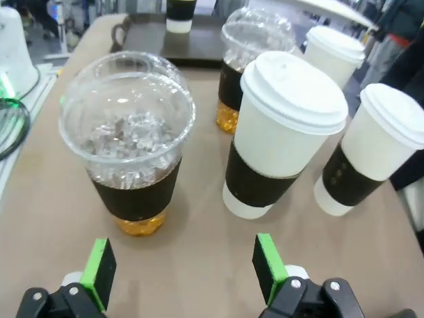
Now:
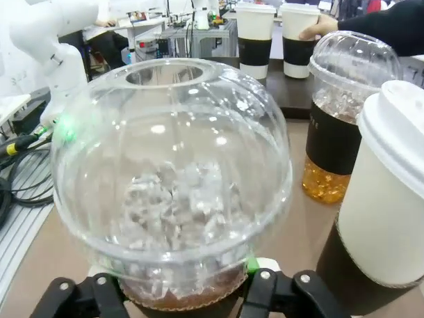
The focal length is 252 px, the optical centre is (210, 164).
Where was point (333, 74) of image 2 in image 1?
[237, 41]
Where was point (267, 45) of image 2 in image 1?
[192, 4]
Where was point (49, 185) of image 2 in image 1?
out of view
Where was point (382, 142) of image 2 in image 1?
[250, 90]
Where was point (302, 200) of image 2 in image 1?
[217, 132]
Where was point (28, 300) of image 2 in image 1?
[13, 237]
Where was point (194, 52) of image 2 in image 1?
[120, 0]
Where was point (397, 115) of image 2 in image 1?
[260, 75]
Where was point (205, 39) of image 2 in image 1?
out of view
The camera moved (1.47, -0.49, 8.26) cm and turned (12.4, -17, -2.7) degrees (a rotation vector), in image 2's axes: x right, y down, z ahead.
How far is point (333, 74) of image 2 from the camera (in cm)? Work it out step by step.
Same point in image 1: (237, 41)
Lens distortion: too large to triangulate
Depth by eye ≈ 17.0 cm
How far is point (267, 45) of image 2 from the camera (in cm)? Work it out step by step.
Same point in image 1: (192, 4)
Lens distortion: too large to triangulate
Depth by eye ≈ 48.8 cm
